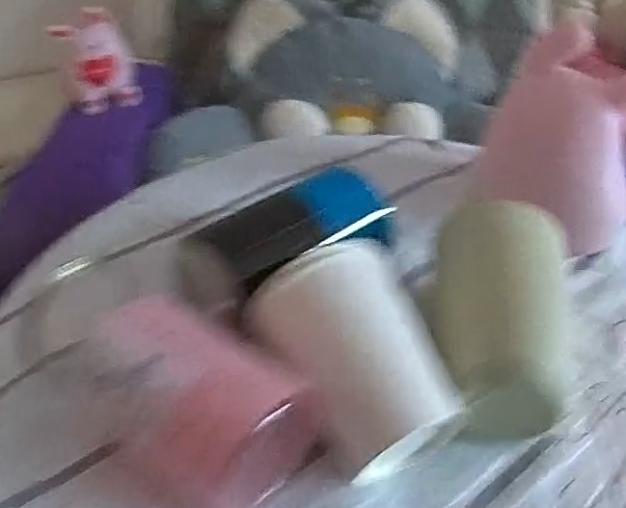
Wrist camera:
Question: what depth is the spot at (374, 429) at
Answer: approx. 231 mm

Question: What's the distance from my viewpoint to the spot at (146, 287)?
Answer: approx. 347 mm

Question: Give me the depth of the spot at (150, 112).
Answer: approx. 892 mm

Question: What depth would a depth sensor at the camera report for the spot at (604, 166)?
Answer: approx. 360 mm

